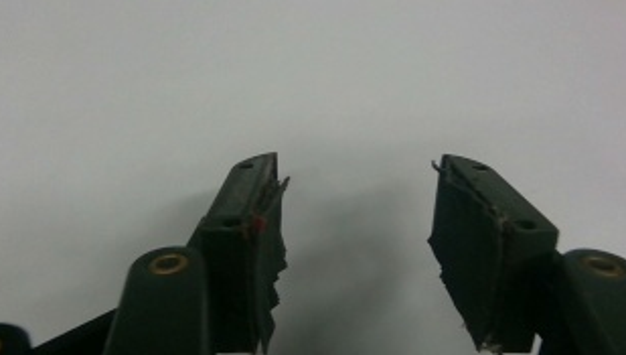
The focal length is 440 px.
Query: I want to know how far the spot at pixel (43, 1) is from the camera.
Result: 16.2 centimeters
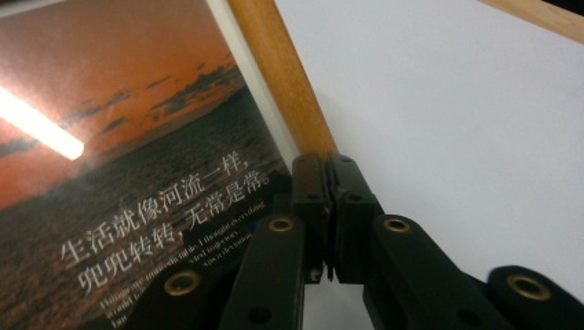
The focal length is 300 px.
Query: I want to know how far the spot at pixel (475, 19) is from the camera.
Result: 22.8 centimeters
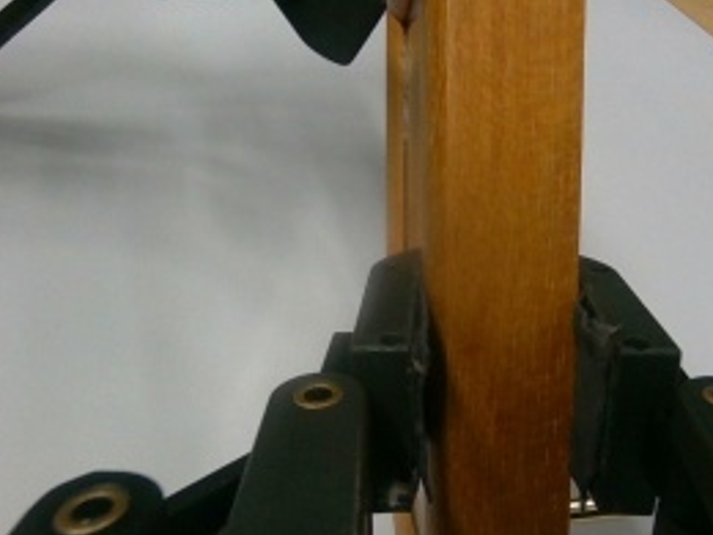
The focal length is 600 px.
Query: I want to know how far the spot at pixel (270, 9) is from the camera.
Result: 44.9 centimeters
